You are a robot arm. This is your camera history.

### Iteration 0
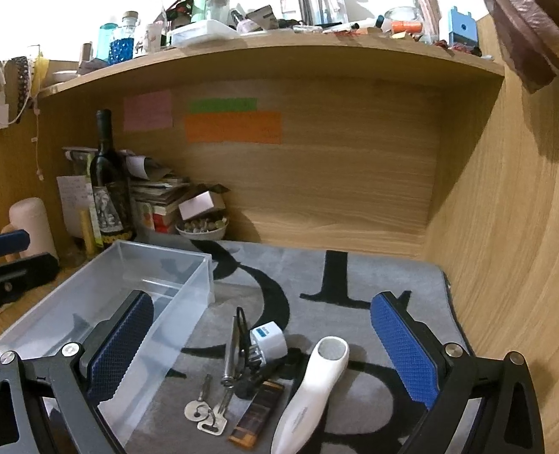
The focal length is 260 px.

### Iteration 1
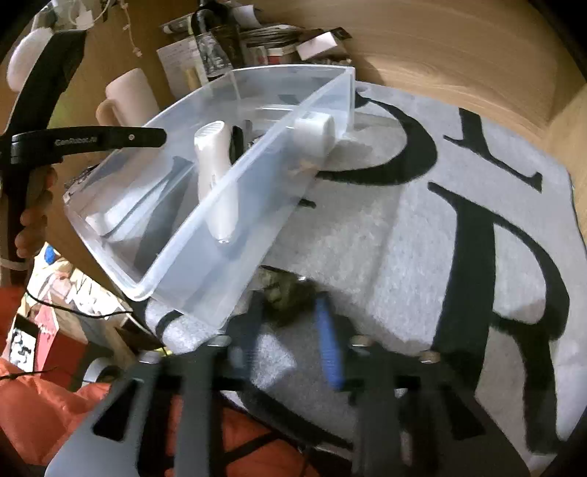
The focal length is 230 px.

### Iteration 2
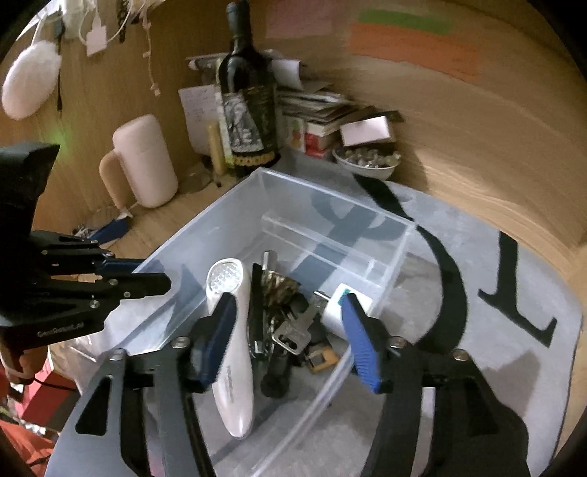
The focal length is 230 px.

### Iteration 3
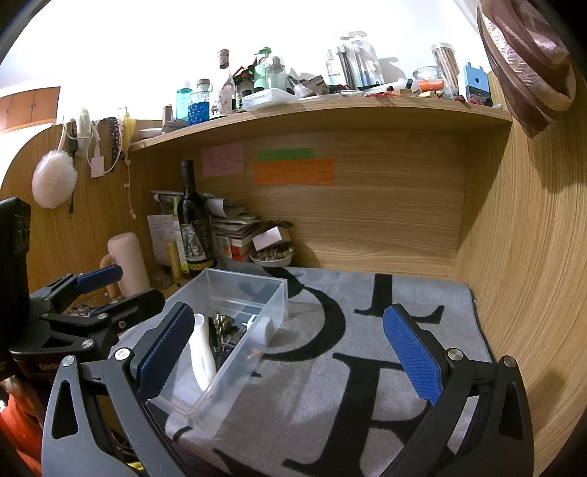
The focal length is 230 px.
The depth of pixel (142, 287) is 46.3 cm.
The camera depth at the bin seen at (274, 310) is 33.3 cm.
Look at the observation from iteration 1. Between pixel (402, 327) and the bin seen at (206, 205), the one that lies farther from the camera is pixel (402, 327).
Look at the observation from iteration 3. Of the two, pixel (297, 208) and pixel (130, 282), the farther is pixel (297, 208).
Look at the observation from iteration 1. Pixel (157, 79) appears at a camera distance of 33.8 cm.
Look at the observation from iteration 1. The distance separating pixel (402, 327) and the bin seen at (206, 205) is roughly 11.9 cm.
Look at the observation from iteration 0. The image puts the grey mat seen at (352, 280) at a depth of 42.0 cm.
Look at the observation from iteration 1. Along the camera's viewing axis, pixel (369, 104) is 27.0 cm out.
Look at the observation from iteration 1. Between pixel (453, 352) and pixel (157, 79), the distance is 62.1 cm.
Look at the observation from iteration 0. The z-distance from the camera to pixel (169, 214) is 48.7 cm.
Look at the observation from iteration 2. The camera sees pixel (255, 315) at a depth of 17.5 cm.
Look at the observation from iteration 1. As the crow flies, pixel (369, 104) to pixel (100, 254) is 34.9 cm.
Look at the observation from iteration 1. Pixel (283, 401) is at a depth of 9.7 cm.
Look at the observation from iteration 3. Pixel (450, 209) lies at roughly 42.7 cm from the camera.
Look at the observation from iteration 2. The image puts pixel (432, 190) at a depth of 33.8 cm.
